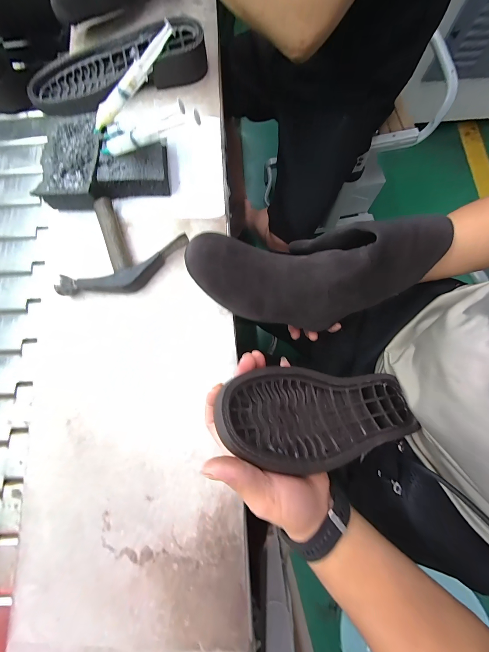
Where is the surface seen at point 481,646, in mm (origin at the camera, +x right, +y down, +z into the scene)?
(199, 269, 209)

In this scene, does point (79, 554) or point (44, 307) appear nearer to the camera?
point (79, 554)

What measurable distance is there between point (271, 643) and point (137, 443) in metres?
0.379

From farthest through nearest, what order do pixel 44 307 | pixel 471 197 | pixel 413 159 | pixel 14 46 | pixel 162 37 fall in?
pixel 471 197 > pixel 413 159 > pixel 14 46 > pixel 44 307 > pixel 162 37

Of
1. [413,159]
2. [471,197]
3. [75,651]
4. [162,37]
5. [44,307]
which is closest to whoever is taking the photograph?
[75,651]

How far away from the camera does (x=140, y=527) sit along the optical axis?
266 mm

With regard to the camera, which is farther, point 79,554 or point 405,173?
point 405,173

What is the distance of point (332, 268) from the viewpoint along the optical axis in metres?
0.277

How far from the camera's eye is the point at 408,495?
295 mm

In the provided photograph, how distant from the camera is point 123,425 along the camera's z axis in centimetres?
29.6

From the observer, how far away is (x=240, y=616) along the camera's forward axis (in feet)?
0.816

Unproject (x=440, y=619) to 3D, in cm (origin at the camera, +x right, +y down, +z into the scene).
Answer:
(17.0, 25.5, 21.5)

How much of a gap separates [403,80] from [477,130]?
1020 millimetres

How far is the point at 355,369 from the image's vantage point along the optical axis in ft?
1.260

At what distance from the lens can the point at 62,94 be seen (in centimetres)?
39.3

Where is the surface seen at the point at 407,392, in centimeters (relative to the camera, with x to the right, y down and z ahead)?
(20.8, 8.4, 31.6)

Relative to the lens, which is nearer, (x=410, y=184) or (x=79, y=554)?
(x=79, y=554)

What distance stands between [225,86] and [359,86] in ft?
1.391

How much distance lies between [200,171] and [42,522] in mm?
485

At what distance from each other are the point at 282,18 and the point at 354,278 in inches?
16.09

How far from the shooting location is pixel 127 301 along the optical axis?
0.325 metres

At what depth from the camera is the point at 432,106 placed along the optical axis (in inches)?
42.52

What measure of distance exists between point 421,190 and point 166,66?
4.959 ft
